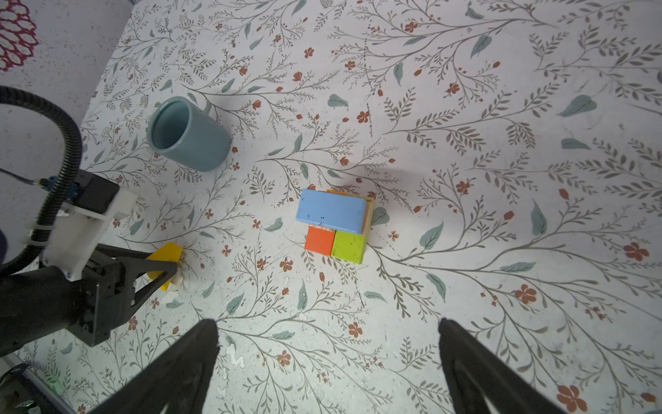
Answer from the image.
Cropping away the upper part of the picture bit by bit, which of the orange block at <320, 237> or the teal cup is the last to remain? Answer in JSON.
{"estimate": "the orange block"}

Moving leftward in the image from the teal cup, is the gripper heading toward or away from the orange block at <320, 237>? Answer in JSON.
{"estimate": "away from"}

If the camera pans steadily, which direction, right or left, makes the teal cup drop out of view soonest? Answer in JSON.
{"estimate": "right"}

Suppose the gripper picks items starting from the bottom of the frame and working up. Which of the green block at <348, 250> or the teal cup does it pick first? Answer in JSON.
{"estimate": "the green block"}

